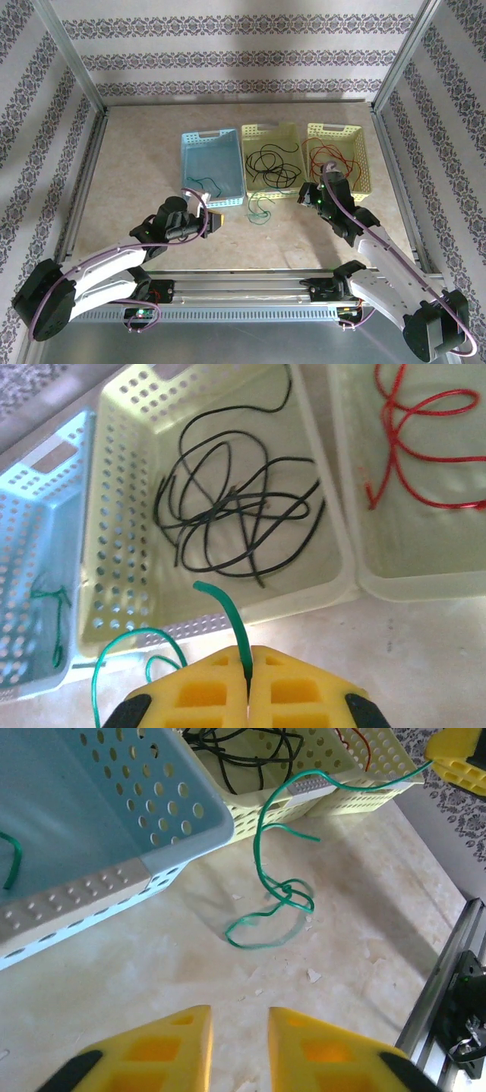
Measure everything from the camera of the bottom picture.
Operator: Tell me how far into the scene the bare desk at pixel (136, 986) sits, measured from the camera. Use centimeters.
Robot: 18.2
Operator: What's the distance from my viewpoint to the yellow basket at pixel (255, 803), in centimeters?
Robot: 18.0
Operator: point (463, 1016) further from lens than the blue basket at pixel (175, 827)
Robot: yes
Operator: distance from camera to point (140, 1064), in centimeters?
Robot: 5.9
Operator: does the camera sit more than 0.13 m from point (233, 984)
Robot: yes
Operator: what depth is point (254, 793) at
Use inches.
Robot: 7.3
